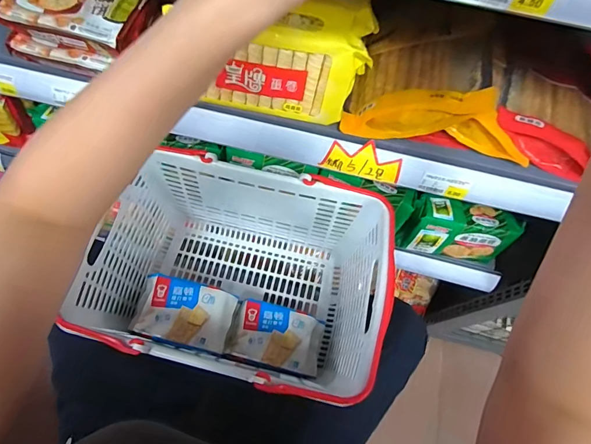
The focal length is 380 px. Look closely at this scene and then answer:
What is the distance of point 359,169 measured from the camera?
510 millimetres

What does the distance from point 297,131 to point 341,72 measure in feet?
0.330

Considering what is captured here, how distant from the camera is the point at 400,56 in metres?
0.487

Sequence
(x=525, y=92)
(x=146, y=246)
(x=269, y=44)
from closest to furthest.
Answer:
(x=269, y=44)
(x=525, y=92)
(x=146, y=246)

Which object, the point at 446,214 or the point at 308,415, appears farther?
the point at 446,214

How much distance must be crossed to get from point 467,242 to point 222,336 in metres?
0.452

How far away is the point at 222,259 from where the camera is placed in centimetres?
77.4

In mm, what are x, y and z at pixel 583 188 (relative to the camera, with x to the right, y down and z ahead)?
(171, -20, 243)

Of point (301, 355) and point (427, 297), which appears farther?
point (427, 297)

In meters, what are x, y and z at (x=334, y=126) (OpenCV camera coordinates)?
(0.049, -0.122, 0.496)

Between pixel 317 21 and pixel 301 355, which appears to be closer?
pixel 317 21

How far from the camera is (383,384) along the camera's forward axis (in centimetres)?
61.5

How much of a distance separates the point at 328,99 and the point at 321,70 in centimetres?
3.4

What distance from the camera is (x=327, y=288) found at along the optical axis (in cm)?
75.9

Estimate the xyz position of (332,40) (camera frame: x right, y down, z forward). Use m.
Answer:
(0.038, -0.192, 0.409)

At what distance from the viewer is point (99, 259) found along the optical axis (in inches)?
22.61

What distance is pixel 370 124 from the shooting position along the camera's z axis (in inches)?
18.52

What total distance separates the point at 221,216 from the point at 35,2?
44.4 cm

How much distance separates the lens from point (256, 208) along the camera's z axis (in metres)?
0.703

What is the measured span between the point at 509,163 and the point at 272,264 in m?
0.446

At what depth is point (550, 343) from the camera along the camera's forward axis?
265 mm

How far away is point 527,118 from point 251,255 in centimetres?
51.0

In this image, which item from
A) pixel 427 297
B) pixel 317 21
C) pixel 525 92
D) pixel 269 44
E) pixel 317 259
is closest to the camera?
pixel 269 44
